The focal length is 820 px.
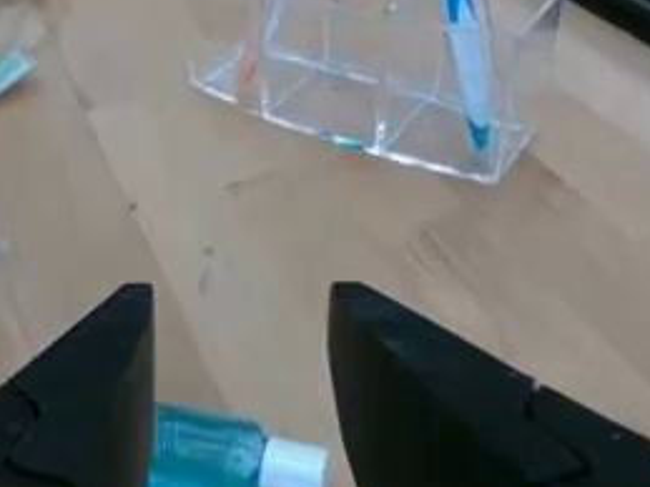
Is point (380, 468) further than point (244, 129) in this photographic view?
No

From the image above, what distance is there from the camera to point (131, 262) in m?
0.359

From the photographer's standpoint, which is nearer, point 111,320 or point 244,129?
point 111,320

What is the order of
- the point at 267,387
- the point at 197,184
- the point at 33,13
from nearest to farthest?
the point at 267,387 → the point at 197,184 → the point at 33,13

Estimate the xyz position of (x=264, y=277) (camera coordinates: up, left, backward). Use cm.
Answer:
(-1.4, 2.7, -35.4)

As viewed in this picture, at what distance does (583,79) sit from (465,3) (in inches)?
4.06

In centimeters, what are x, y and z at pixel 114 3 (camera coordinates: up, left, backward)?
(16.6, 14.5, -53.9)

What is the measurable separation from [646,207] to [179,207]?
206 millimetres

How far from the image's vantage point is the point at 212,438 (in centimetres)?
27.3

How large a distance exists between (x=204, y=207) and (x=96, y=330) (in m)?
0.302

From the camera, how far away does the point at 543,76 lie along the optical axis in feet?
1.514

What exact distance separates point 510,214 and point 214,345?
0.483 ft

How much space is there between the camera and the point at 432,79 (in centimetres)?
42.7

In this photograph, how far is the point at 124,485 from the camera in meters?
0.078

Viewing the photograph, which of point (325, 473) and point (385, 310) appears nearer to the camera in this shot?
point (385, 310)

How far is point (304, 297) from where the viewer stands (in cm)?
34.6

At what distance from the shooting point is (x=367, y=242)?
37.0cm

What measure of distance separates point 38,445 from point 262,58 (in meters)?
0.409

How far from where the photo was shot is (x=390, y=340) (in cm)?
9.0

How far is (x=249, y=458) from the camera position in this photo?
27.0 cm

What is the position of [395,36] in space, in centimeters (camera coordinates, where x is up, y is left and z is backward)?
(9.7, -3.2, -38.6)

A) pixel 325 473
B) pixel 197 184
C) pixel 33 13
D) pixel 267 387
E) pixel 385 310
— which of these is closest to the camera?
pixel 385 310

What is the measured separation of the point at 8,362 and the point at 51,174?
0.123 meters
